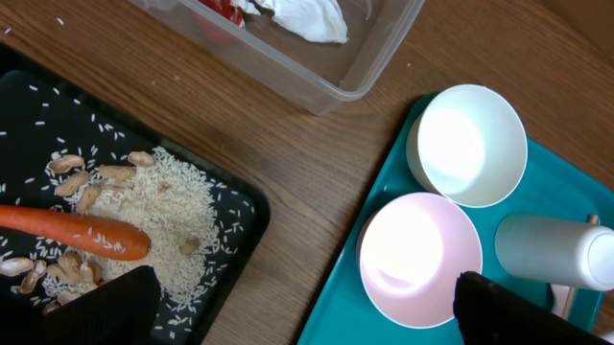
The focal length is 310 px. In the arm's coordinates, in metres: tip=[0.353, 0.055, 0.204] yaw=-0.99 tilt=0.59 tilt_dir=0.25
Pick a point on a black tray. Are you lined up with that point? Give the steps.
Black tray: at (29, 143)
Going straight down, the gripper lands at: (260, 228)
Error right in the image ≈ -0.199 m
Error up in the image ≈ 0.072 m
Image right, in the arm's axes = (cos(yaw), sin(yaw)) = (cos(-0.99), sin(-0.99)) = (0.549, -0.836)
Image up, in the arm's axes = (-sin(yaw), cos(yaw)) = (0.836, 0.549)
Move = error right * image right + error up * image up = -0.199 * (0.549, -0.836) + 0.072 * (0.836, 0.549) = (-0.049, 0.206) m
New position = tip + move = (0.353, 0.055) + (-0.049, 0.206) = (0.304, 0.261) m
Length of the move = sqrt((-0.049)^2 + 0.206^2) = 0.212 m
Lined up (within 0.02 m)? 0.212 >= 0.02, so no
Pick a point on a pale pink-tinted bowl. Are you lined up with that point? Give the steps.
Pale pink-tinted bowl: at (414, 301)
Going straight down, the gripper lands at: (260, 228)
Error right in the image ≈ 0.154 m
Error up in the image ≈ -0.073 m
Image right, in the arm's axes = (cos(yaw), sin(yaw)) = (cos(-0.99), sin(-0.99)) = (0.549, -0.836)
Image up, in the arm's axes = (-sin(yaw), cos(yaw)) = (0.836, 0.549)
Move = error right * image right + error up * image up = 0.154 * (0.549, -0.836) + (-0.073) * (0.836, 0.549) = (0.024, -0.169) m
New position = tip + move = (0.353, 0.055) + (0.024, -0.169) = (0.377, -0.114) m
Length of the move = sqrt(0.024^2 + (-0.169)^2) = 0.171 m
Lined up (within 0.02 m)? 0.171 >= 0.02, so no
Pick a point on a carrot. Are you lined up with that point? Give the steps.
Carrot: at (78, 230)
Going straight down, the gripper lands at: (260, 228)
Error right in the image ≈ -0.147 m
Error up in the image ≈ 0.000 m
Image right, in the arm's axes = (cos(yaw), sin(yaw)) = (cos(-0.99), sin(-0.99)) = (0.549, -0.836)
Image up, in the arm's axes = (-sin(yaw), cos(yaw)) = (0.836, 0.549)
Move = error right * image right + error up * image up = -0.147 * (0.549, -0.836) + 0.000 * (0.836, 0.549) = (-0.081, 0.123) m
New position = tip + move = (0.353, 0.055) + (-0.081, 0.123) = (0.272, 0.178) m
Length of the move = sqrt((-0.081)^2 + 0.123^2) = 0.147 m
Lined up (within 0.02 m)? 0.147 >= 0.02, so no
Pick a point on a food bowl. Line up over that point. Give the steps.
Food bowl: at (467, 137)
Going straight down, the gripper lands at: (260, 228)
Error right in the image ≈ 0.226 m
Error up in the image ≈ 0.099 m
Image right, in the arm's axes = (cos(yaw), sin(yaw)) = (cos(-0.99), sin(-0.99)) = (0.549, -0.836)
Image up, in the arm's axes = (-sin(yaw), cos(yaw)) = (0.836, 0.549)
Move = error right * image right + error up * image up = 0.226 * (0.549, -0.836) + 0.099 * (0.836, 0.549) = (0.207, -0.135) m
New position = tip + move = (0.353, 0.055) + (0.207, -0.135) = (0.560, -0.080) m
Length of the move = sqrt(0.207^2 + (-0.135)^2) = 0.247 m
Lined up before moving (within 0.02 m)? 0.247 >= 0.02, so no
